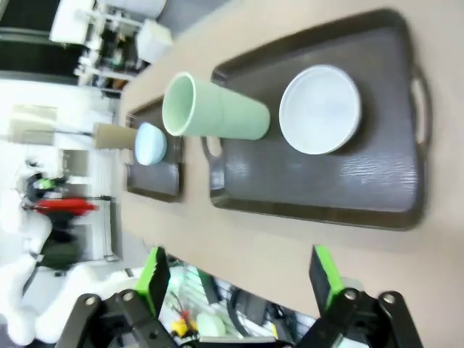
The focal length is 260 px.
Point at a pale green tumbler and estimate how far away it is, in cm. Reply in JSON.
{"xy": [200, 108], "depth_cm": 33.3}
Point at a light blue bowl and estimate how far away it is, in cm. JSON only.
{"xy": [150, 141], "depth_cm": 66.2}
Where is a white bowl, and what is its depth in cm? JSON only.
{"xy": [320, 112], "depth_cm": 35.3}
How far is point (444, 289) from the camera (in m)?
0.23
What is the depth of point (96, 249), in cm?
388.4
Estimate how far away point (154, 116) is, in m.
0.76
